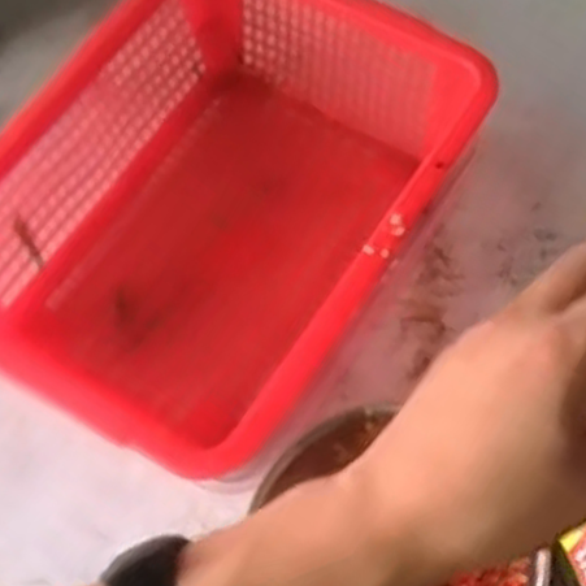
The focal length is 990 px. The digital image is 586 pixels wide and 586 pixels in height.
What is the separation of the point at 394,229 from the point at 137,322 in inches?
7.91

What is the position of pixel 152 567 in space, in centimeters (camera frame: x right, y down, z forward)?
(-4.2, 8.3, 29.8)

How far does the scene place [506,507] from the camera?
0.292 m

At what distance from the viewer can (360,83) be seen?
0.751 metres

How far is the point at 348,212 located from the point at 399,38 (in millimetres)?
133

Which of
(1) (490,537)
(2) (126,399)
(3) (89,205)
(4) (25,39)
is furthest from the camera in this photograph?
(4) (25,39)

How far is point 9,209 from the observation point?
2.210 feet

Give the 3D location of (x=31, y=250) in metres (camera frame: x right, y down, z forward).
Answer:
(-0.180, -0.029, 0.703)

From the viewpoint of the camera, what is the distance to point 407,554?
0.288 m

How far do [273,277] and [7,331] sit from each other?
18.3 centimetres

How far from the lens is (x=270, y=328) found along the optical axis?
669 mm

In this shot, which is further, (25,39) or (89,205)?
(25,39)

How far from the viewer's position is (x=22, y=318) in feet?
2.269

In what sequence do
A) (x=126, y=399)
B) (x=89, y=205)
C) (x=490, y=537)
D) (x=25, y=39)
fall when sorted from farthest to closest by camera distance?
(x=25, y=39) > (x=89, y=205) > (x=126, y=399) > (x=490, y=537)

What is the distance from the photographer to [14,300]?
2.280 ft

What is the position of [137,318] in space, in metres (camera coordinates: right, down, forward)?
(-0.106, 0.018, 0.687)

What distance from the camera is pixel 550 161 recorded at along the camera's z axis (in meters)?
0.755

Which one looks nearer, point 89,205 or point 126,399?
point 126,399

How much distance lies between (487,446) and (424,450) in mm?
19

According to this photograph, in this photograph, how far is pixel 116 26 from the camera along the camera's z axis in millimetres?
704

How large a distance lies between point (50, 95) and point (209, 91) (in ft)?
0.514

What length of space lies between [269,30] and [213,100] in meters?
0.071

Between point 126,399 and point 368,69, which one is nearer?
point 126,399
